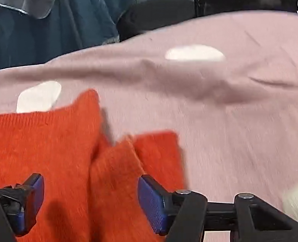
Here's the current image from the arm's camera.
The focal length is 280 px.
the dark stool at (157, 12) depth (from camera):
93.3cm.
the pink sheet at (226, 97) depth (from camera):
22.4cm.
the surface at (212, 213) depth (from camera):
8.9cm.
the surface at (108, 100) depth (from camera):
27.9cm.
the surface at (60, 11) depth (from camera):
72.2cm.
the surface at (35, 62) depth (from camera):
78.3cm.
